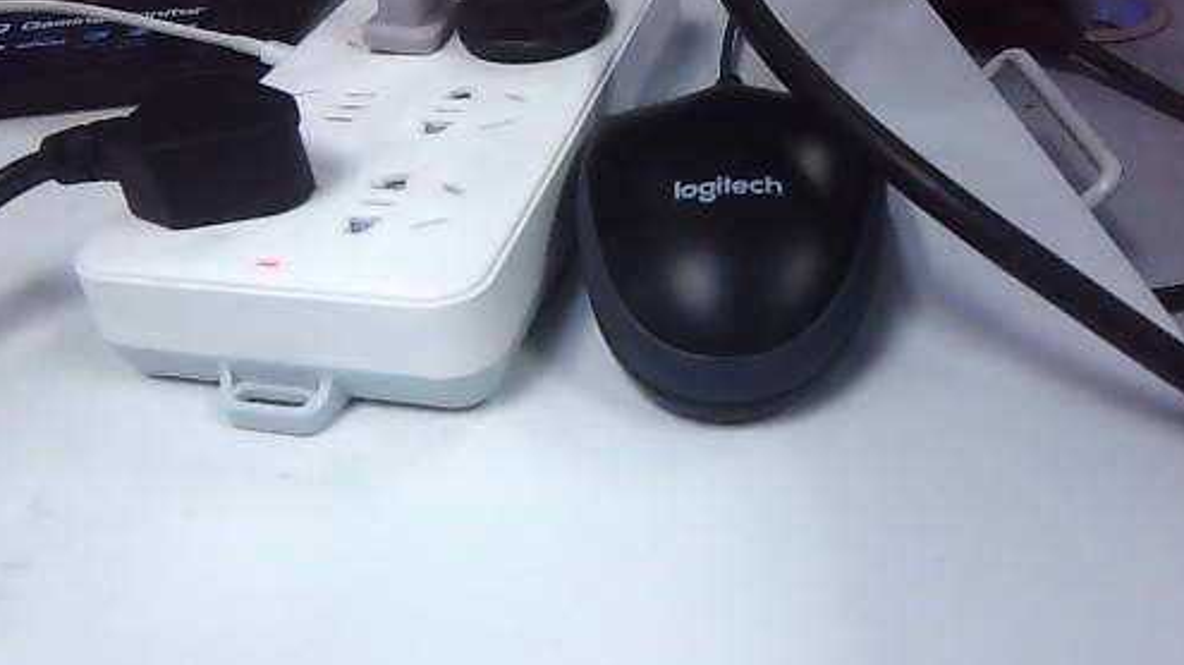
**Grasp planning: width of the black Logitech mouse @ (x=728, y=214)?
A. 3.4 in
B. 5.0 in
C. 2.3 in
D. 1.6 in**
C. 2.3 in

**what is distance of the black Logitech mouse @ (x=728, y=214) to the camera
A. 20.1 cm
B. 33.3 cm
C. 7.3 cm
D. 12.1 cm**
A. 20.1 cm

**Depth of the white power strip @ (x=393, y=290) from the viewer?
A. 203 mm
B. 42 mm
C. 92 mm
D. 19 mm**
A. 203 mm

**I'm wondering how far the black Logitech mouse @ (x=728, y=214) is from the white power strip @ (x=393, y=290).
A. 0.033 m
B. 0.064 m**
B. 0.064 m

